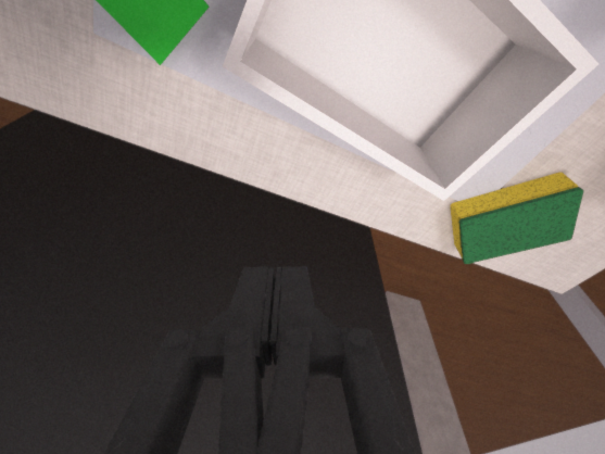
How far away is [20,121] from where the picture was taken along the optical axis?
728mm

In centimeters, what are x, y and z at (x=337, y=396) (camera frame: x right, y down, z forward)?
(6.5, 31.7, 55.1)

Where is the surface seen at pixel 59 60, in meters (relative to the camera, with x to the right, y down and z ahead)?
(-0.183, -0.125, 0.230)

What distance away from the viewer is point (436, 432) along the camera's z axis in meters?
1.309

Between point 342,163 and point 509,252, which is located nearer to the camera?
point 342,163

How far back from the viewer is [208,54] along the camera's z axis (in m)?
0.225

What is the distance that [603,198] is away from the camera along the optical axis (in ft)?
0.998

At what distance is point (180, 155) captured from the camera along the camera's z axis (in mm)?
280

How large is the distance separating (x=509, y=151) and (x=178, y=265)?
1.896 ft

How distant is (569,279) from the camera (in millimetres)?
386

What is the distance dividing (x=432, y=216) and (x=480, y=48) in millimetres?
156

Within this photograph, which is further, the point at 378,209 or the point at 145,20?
the point at 378,209

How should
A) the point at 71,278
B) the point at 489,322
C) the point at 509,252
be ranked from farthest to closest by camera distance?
the point at 489,322 → the point at 71,278 → the point at 509,252

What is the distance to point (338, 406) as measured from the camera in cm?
53.8

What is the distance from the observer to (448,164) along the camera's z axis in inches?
8.89

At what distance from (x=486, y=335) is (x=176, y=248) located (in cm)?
235.0

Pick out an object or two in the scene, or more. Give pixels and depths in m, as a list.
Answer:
- tile [151,9]: 0.206 m
- bin [410,64]: 0.225 m
- sponge [516,217]: 0.281 m

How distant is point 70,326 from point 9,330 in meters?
0.071
